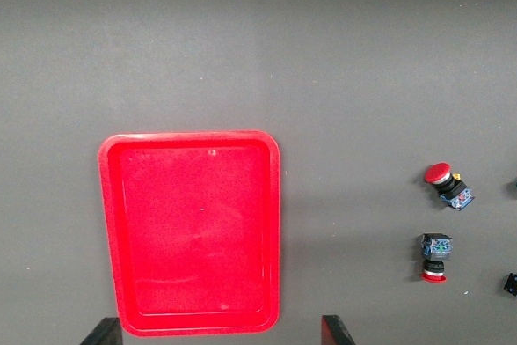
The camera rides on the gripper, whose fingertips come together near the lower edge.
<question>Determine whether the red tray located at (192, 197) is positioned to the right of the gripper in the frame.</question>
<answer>No</answer>
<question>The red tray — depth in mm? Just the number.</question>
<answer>541</answer>
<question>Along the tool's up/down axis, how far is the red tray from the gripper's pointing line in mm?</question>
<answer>up by 48</answer>
